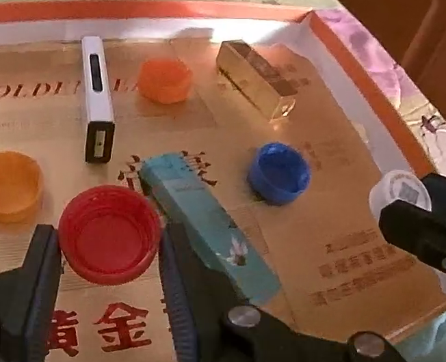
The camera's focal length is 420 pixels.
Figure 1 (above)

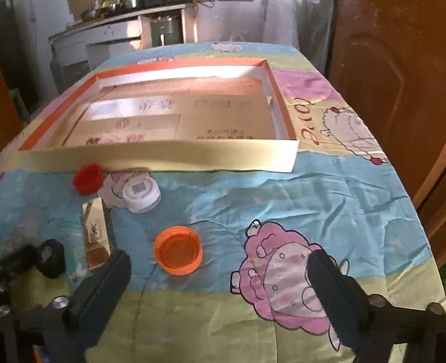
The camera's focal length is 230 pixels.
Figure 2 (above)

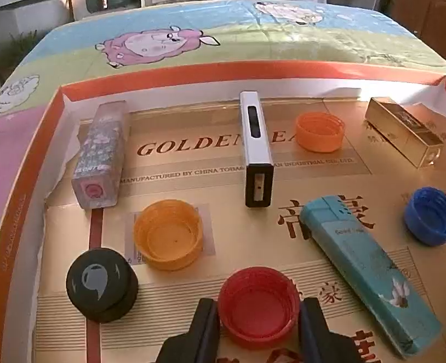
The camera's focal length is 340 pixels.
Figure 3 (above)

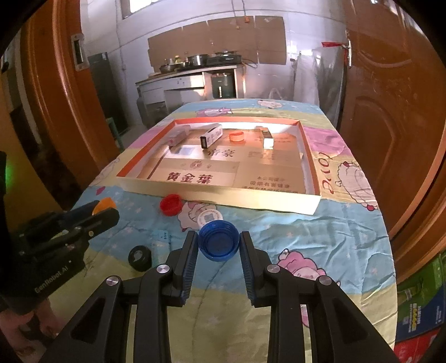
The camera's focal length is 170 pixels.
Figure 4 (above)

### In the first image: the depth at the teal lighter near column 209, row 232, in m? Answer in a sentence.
From the lens, the teal lighter near column 209, row 232 is about 0.176 metres away.

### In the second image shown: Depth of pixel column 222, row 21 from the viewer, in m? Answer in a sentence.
The distance between the camera and pixel column 222, row 21 comes out to 1.710 metres.

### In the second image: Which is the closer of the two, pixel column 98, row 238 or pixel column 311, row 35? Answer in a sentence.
Between pixel column 98, row 238 and pixel column 311, row 35, the lens is nearest to pixel column 98, row 238.

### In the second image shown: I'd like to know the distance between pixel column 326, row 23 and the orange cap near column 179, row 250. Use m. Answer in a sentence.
The straight-line distance between pixel column 326, row 23 and the orange cap near column 179, row 250 is 1.588 metres.

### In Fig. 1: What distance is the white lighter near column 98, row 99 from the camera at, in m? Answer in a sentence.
In camera coordinates, the white lighter near column 98, row 99 has a depth of 0.179 metres.

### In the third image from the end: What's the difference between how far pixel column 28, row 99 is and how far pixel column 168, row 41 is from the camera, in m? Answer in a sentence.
The extra depth of pixel column 28, row 99 over pixel column 168, row 41 is 0.360 metres.

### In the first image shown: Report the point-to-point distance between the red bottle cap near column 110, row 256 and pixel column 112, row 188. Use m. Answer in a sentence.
As the crow flies, the red bottle cap near column 110, row 256 to pixel column 112, row 188 is 0.021 metres.

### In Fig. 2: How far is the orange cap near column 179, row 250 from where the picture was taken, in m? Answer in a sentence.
The range from the camera to the orange cap near column 179, row 250 is 0.142 metres.

